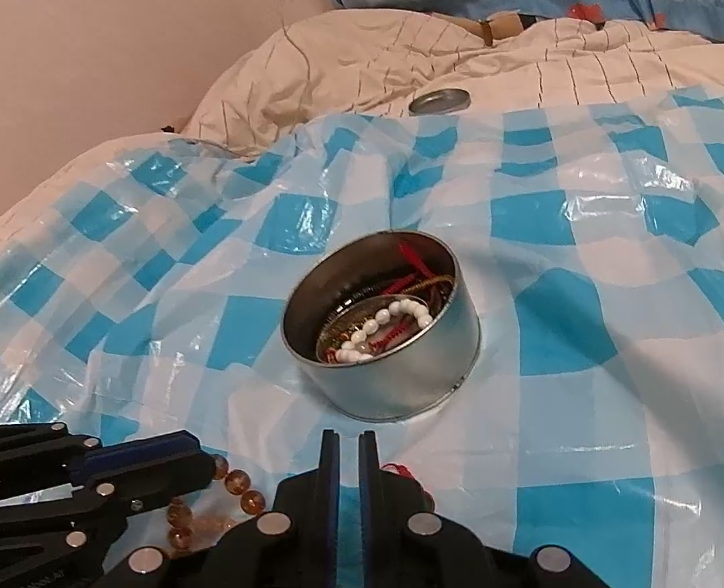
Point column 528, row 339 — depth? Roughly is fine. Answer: 8 inches.
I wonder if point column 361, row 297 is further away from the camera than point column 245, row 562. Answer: Yep.
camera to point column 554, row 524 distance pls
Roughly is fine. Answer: 5 inches.
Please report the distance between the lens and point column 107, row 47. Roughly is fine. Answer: 26 inches.
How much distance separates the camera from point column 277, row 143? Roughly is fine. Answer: 22 inches.
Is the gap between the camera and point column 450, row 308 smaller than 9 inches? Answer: Yep.
